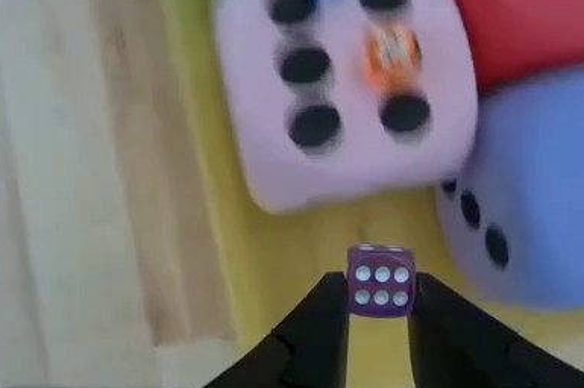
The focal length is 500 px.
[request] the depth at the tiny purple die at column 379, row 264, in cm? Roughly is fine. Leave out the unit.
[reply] 10
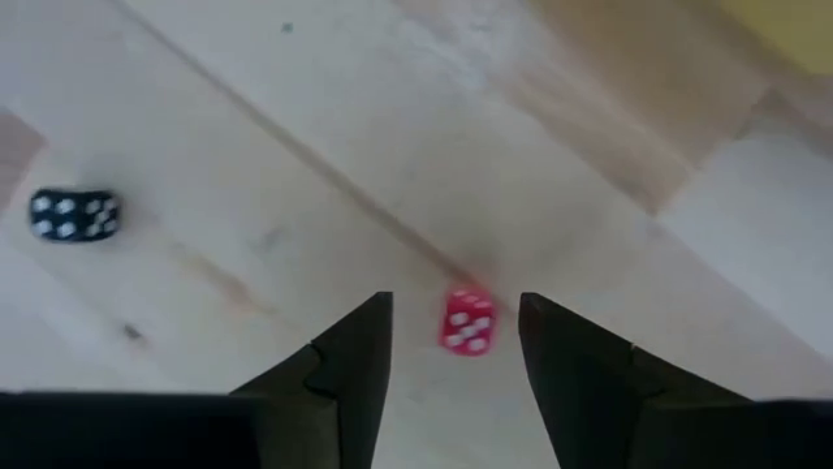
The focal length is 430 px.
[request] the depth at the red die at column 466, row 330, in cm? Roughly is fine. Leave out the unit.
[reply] 12
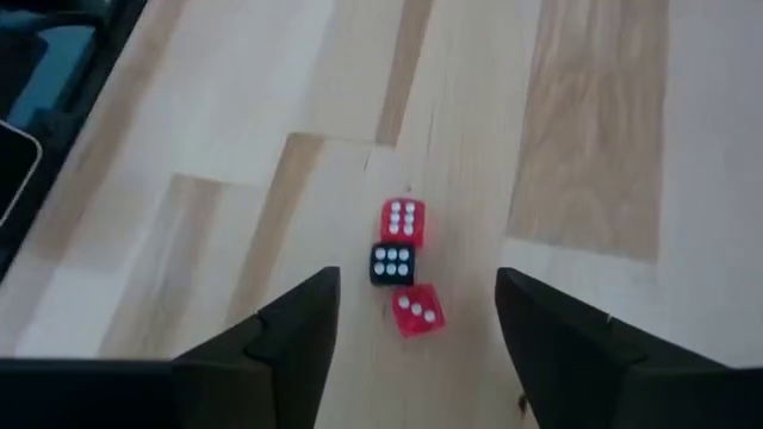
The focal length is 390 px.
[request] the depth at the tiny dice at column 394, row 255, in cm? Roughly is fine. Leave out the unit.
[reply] 12
